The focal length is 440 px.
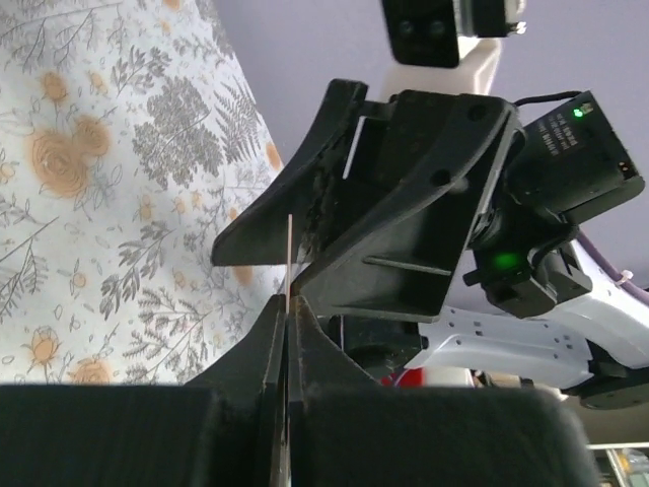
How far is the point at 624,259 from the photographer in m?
0.71

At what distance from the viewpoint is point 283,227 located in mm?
211

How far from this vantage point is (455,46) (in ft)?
0.70

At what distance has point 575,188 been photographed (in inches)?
10.06

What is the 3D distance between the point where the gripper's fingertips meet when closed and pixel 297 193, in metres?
0.08

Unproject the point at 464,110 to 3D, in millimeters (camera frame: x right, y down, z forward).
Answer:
(60, -57, 191)

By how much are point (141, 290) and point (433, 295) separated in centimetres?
21.6

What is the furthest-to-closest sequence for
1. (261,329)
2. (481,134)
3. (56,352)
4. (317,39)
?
(317,39), (56,352), (481,134), (261,329)

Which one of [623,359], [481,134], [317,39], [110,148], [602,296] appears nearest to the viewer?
[481,134]

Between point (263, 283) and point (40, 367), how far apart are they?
0.924ft

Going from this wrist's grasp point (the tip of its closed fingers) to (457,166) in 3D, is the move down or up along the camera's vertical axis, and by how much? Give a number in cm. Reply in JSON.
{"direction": "up", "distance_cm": 5.1}

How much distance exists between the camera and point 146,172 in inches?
13.81

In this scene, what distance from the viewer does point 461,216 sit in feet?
0.64

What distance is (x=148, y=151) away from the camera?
1.180 feet

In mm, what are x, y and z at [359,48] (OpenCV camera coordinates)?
(47, -268, 604)

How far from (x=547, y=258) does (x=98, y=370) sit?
306 millimetres

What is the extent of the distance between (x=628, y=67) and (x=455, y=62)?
0.48 m

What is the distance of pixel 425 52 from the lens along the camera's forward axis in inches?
8.80

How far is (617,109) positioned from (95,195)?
636 millimetres

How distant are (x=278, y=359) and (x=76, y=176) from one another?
0.26 metres

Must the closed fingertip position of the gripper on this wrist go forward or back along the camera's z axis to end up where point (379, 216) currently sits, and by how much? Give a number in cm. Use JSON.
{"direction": "forward", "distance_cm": 2.6}

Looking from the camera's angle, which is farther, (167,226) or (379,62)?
(379,62)

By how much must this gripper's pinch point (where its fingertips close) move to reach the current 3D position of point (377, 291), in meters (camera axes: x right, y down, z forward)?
(0.035, 0.000, 0.041)

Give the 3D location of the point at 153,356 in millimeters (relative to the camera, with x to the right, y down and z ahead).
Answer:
(-124, 82, 307)

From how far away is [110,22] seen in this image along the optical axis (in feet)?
1.16

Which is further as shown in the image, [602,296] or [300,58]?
[300,58]

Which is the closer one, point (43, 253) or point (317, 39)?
point (43, 253)
